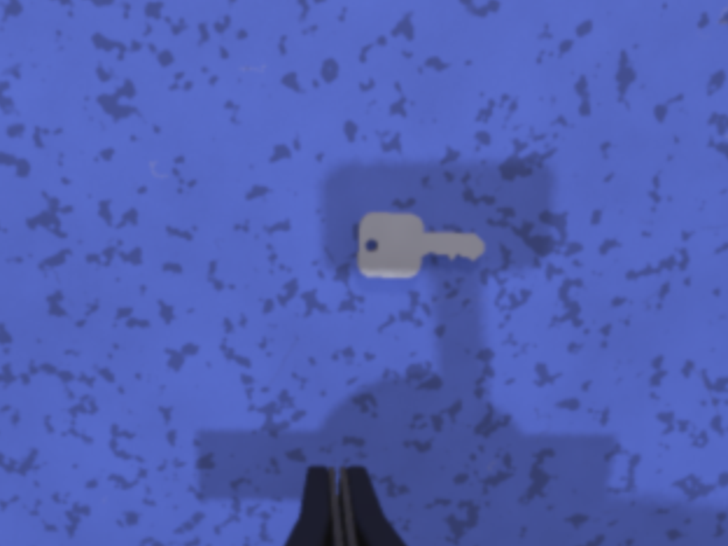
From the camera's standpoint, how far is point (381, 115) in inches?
6.53

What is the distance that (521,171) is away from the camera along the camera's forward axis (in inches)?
6.81

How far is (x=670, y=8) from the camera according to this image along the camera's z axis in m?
0.168

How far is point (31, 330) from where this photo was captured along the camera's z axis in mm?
168

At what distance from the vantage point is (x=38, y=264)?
0.164 metres

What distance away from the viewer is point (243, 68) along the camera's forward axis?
0.160m

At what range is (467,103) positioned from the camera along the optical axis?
6.60 inches

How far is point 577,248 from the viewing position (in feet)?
0.589
